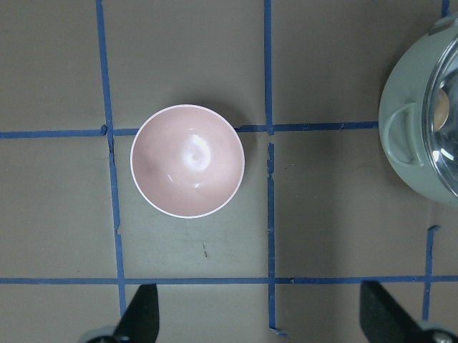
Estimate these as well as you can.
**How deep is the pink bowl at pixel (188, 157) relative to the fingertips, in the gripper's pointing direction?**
Roughly 0.333 metres.

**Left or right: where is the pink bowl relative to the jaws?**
Left.

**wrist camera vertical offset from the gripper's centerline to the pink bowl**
0.045 metres up.

